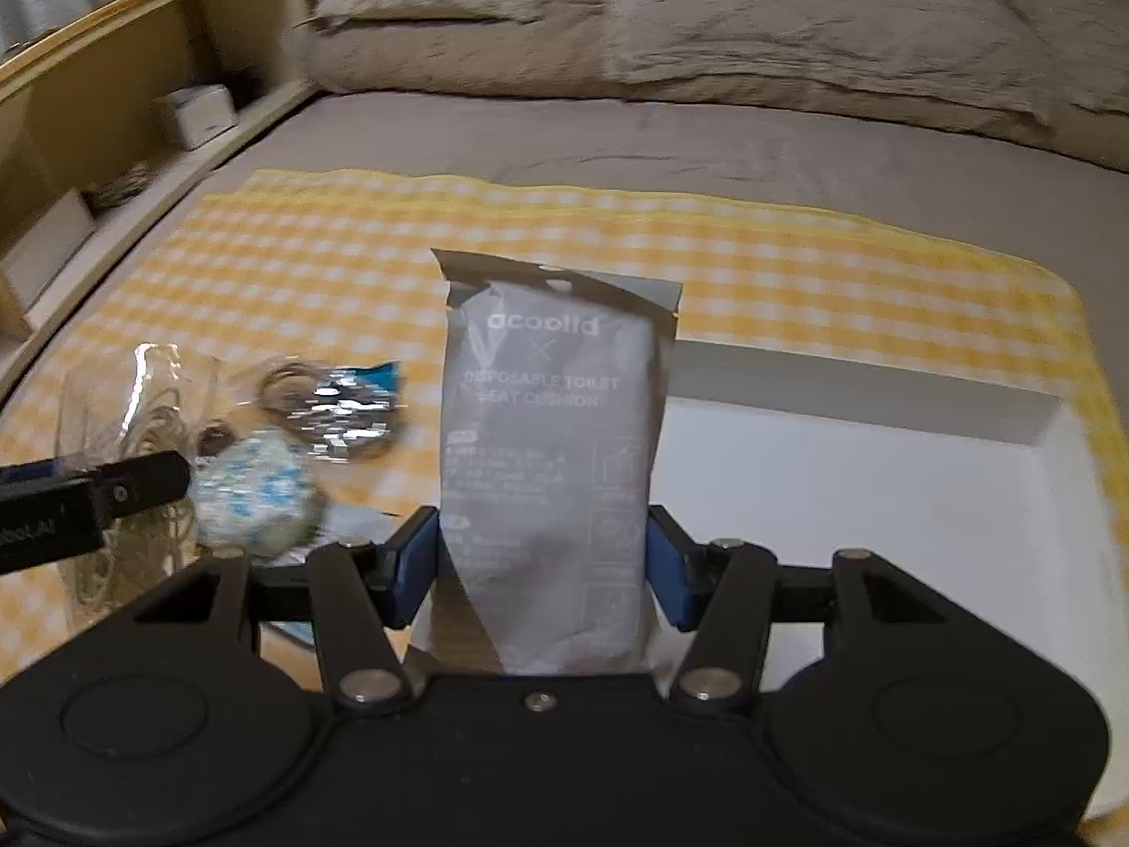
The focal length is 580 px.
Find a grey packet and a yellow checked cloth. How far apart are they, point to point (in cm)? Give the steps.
Grey packet: at (556, 358), depth ≈ 14.2 cm
Yellow checked cloth: at (322, 267), depth ≈ 53.1 cm
Gap in the image plane ≈ 24.1 cm
Depth gap = 53.1 − 14.2 = 38.9 cm
Distance = √(gap in the image plane² + depth gap²) = √(24.1² + 38.9²) = 45.8 cm
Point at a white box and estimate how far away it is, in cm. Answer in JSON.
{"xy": [197, 115], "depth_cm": 72.0}
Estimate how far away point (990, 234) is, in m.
0.47
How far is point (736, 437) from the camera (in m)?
0.35
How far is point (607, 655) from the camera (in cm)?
12.3
